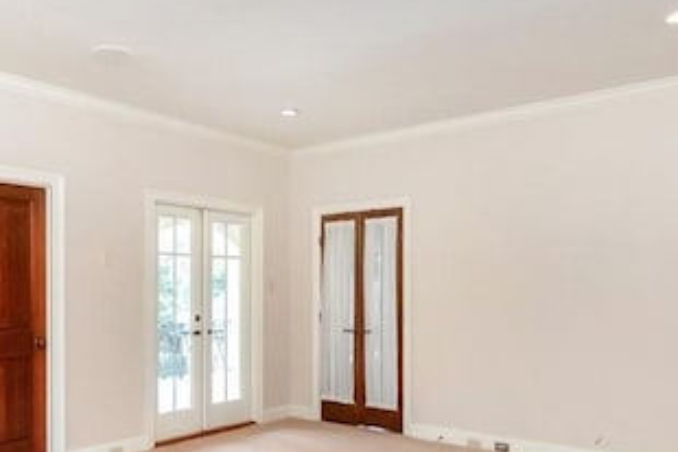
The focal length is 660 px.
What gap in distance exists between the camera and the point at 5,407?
14.1 feet

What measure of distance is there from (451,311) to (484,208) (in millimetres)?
899

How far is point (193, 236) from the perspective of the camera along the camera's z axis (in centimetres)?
585

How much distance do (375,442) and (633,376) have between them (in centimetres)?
206

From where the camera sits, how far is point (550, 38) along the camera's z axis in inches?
160

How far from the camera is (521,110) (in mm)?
5524

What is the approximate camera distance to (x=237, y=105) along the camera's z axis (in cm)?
524

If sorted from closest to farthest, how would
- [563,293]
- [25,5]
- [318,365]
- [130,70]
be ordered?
[25,5], [130,70], [563,293], [318,365]

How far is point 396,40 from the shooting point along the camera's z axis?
4.01m

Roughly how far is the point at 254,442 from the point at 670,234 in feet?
11.6

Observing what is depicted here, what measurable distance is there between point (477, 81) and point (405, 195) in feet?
4.94

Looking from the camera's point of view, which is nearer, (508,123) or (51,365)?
(51,365)

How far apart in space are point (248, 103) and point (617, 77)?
2.59m

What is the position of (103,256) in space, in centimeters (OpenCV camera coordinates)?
(-181, 24, 496)

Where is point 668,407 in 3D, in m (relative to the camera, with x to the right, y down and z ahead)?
(2.27, 1.28, 4.71)

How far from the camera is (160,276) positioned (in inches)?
215

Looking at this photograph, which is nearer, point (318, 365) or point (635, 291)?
point (635, 291)

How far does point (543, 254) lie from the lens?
5351mm

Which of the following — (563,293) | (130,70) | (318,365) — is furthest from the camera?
(318,365)

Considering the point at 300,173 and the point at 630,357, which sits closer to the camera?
the point at 630,357

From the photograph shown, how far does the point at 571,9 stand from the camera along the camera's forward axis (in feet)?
12.1

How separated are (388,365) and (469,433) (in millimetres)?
968

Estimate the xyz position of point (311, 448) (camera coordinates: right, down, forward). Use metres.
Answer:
(-0.23, 1.85, 5.31)
